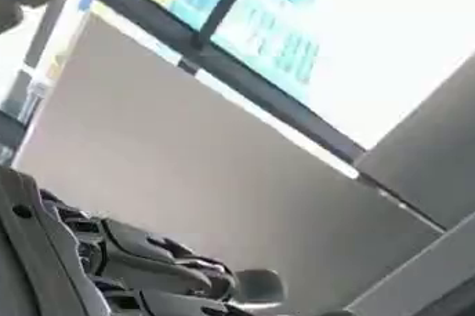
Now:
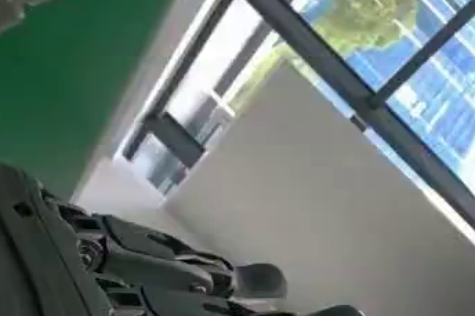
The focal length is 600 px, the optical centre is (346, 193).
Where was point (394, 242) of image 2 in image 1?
[252, 179]
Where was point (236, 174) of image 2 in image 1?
[71, 146]
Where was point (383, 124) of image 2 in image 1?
[212, 63]
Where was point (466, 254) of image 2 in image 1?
[323, 175]
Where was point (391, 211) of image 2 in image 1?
[242, 149]
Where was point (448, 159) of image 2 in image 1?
[290, 88]
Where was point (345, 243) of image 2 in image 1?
[204, 191]
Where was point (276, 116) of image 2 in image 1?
[99, 76]
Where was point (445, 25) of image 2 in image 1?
out of view
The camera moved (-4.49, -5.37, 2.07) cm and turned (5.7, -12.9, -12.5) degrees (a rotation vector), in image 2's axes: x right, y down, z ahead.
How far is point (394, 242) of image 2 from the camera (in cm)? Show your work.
Match in image 1: (252, 179)
Lens distortion: small
With the camera's turn undone = (252, 179) rotated by (-5.7, 12.9, 12.5) degrees = (386, 233)
Disparity in y = 233 − 242 = -9 px, too small to triangulate
Estimated depth ≈ 342.6 cm
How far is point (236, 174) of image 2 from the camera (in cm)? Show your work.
Match in image 1: (71, 146)
Lens distortion: small
With the camera's turn undone = (71, 146) rotated by (-5.7, 12.9, 12.5) degrees = (231, 167)
Disparity in y = 167 − 174 = -7 px, too small to triangulate
Estimated depth ≈ 358.0 cm
